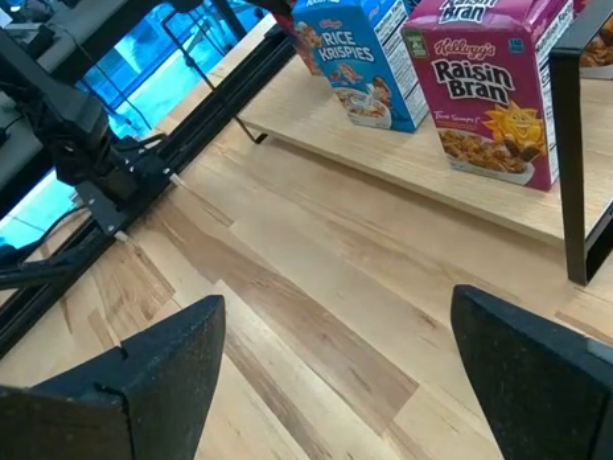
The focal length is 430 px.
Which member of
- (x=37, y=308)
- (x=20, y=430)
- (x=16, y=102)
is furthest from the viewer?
(x=37, y=308)

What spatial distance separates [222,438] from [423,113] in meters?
0.317

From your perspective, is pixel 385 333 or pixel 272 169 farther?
pixel 272 169

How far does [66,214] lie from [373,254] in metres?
0.566

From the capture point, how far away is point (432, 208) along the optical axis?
383 mm

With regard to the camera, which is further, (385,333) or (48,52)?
(48,52)

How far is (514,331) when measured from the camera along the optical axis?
0.258ft

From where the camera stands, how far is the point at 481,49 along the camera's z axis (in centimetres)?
21.5

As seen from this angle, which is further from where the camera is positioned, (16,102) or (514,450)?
(16,102)

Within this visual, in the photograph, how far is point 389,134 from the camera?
1.298ft

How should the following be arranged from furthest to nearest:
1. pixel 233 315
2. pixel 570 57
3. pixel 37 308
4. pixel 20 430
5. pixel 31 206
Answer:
pixel 31 206, pixel 37 308, pixel 233 315, pixel 570 57, pixel 20 430

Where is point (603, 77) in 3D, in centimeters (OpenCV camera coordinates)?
(20.6, -10.6, 30.0)

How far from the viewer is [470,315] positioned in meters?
0.095

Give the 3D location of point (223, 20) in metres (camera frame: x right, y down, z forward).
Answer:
(-0.565, -1.430, 2.903)

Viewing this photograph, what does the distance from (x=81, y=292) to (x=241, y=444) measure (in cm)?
35.2

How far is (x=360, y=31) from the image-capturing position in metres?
0.285

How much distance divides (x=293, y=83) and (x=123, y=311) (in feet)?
1.124

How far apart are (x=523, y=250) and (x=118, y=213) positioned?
509 mm

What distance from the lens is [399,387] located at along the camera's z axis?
1.009 ft

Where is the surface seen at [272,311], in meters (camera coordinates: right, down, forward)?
(-0.032, 0.076, 0.401)

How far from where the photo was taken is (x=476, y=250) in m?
0.342

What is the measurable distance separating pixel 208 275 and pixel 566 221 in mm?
347

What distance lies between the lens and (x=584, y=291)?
0.946 feet
